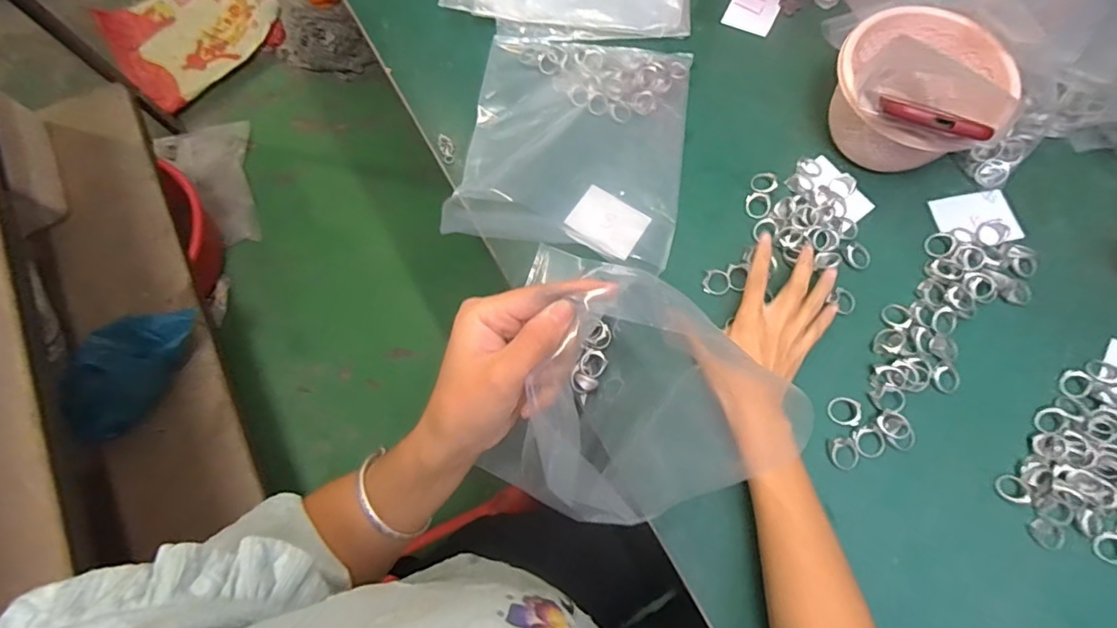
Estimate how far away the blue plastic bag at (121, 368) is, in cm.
92.5
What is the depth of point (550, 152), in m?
0.516
